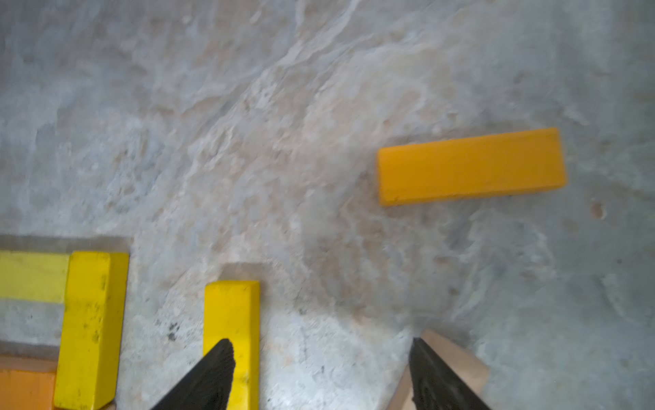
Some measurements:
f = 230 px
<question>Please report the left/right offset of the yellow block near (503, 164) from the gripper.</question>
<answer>Right: 0.098 m.</answer>
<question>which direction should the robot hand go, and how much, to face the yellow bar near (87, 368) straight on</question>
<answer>Left: 0.146 m; down: 0.056 m.</answer>
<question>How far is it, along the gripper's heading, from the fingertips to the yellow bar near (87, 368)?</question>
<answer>About 0.026 m.</answer>
